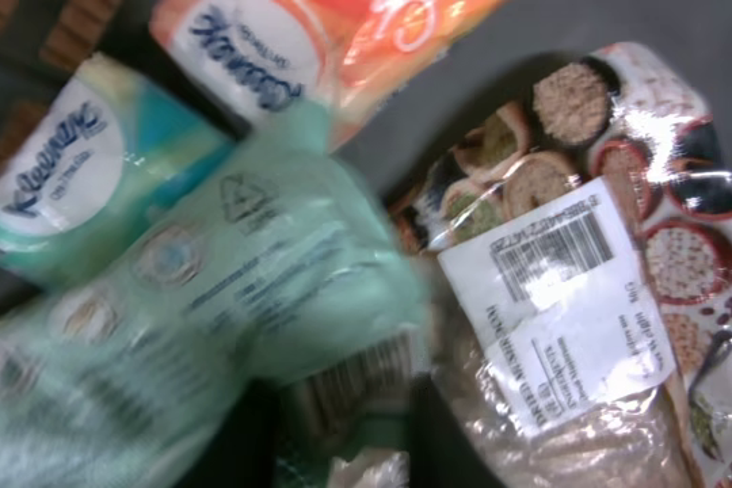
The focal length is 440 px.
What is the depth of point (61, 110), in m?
0.10
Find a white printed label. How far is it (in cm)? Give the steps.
Pixel: (553, 292)
Edges: (520, 217), (605, 402)
Span in pixels = √((605 − 520)² + (402 − 217)²) = 204 px
True span ≈ 4.7 cm
Depth = focal length × true span / span in pixels = 440 × 4.7 / 204 = 10.1 cm
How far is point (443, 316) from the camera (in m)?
0.10
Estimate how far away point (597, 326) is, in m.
0.10
